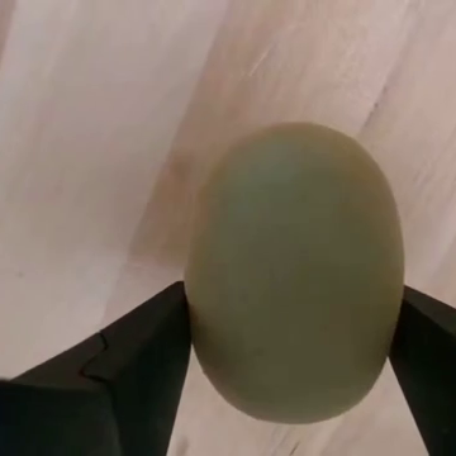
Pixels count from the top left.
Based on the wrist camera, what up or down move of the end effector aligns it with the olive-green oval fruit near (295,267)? 2.1 centimetres up
